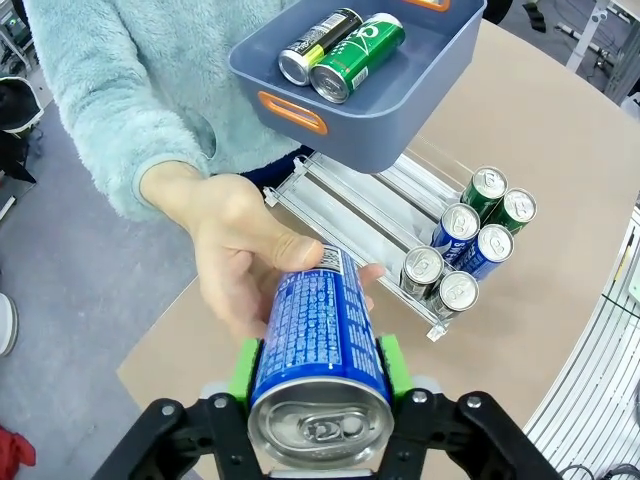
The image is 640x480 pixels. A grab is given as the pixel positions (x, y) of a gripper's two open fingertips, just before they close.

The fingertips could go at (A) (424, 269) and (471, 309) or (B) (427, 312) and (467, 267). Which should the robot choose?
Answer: B

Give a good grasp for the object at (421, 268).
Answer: [[396, 281], [446, 269]]

